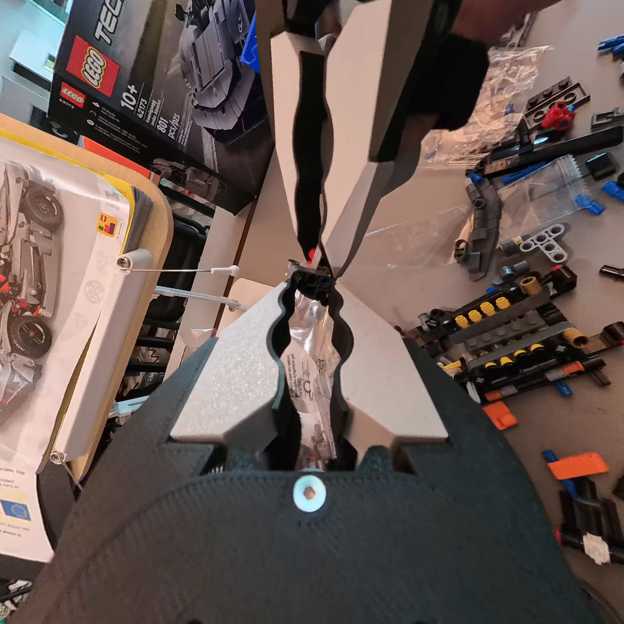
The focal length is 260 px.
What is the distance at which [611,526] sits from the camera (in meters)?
0.127

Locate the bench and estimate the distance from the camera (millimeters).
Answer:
(557, 422), 151 millimeters

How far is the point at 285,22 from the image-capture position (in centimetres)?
10.5

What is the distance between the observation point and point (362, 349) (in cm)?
8.9

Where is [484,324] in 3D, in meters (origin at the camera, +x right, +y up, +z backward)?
(0.107, -0.008, -0.162)

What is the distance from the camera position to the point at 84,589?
0.127ft

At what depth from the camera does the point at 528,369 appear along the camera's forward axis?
143mm

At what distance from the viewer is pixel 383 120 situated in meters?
0.087

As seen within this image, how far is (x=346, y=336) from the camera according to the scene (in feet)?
0.315

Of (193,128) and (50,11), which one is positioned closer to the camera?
(193,128)

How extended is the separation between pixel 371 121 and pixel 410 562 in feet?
0.380

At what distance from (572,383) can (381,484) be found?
0.169m

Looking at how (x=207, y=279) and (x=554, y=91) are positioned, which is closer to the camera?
(x=554, y=91)

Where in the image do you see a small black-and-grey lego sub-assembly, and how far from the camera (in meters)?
(312, 282), 0.137 meters

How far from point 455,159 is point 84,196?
0.313 metres

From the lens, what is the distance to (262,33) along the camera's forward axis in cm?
11.7

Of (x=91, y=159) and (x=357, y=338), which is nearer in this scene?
(x=357, y=338)

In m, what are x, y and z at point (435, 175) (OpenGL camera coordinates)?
(0.111, 0.123, -0.236)

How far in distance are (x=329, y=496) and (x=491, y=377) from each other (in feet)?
0.475
